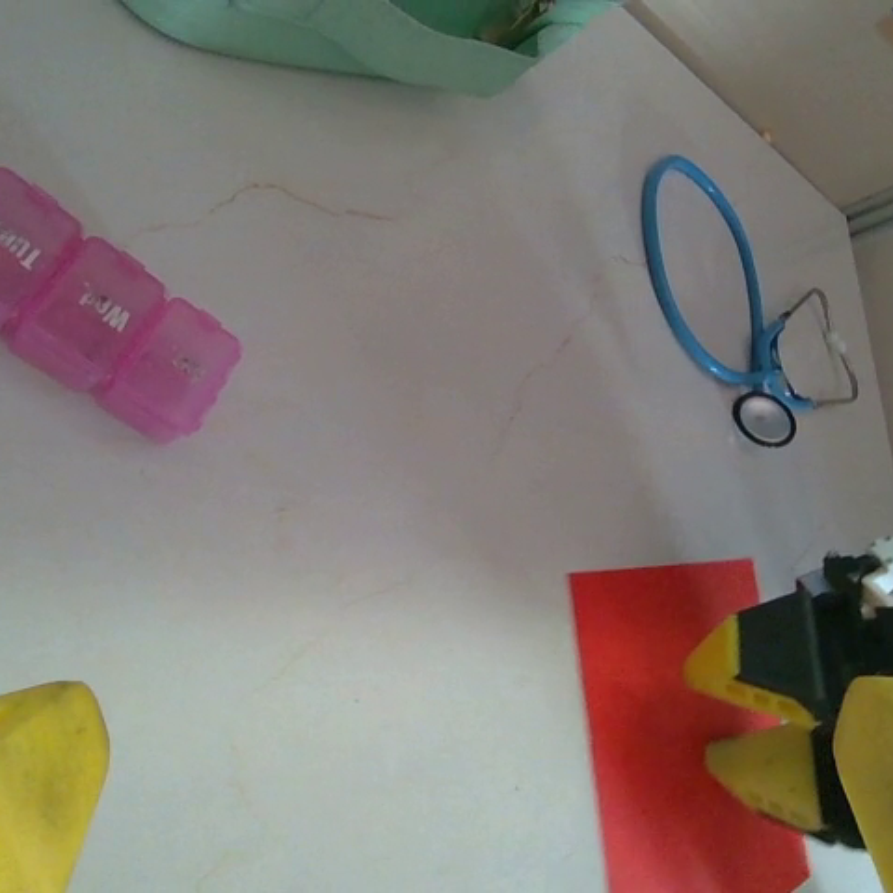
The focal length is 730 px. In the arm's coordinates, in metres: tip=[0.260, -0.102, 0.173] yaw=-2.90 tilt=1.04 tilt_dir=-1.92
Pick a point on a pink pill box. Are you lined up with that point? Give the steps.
Pink pill box: pixel (75, 307)
Where the gripper would land if it went straight down: (80, 715)
Gap right in the picture ≈ -0.025 m
Gap up in the picture ≈ 0.110 m
Picture right, in the arm's axes = (cos(yaw), sin(yaw)) = (cos(-2.90), sin(-2.90)) = (-0.971, -0.239)
Picture up, in the arm's axes = (-sin(yaw), cos(yaw)) = (0.239, -0.971)
Move = gap right * picture right + gap up * picture up = -0.025 * (-0.971, -0.239) + 0.110 * (0.239, -0.971) = (0.051, -0.101) m
Goal = tip + move = (0.260, -0.102) + (0.051, -0.101) = (0.311, -0.203) m
Distance to move = sqrt(0.051^2 + (-0.101)^2) = 0.113 m
Lined up (within 0.02 m)? 0.113 >= 0.02, so no
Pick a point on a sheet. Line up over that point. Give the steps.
Sheet: pixel (661, 746)
Where the gripper would land if it went straight down: (80, 715)
Gap right in the picture ≈ 0.286 m
Gap up in the picture ≈ -0.019 m
Picture right, in the arm's axes = (cos(yaw), sin(yaw)) = (cos(-2.90), sin(-2.90)) = (-0.971, -0.239)
Picture up, in the arm's axes = (-sin(yaw), cos(yaw)) = (0.239, -0.971)
Move = gap right * picture right + gap up * picture up = 0.286 * (-0.971, -0.239) + (-0.019) * (0.239, -0.971) = (-0.282, -0.050) m
Goal = tip + move = (0.260, -0.102) + (-0.282, -0.050) = (-0.022, -0.152) m
Distance to move = sqrt((-0.282)^2 + (-0.050)^2) = 0.286 m
Lined up already (within 0.02 m)? 0.286 >= 0.02, so no
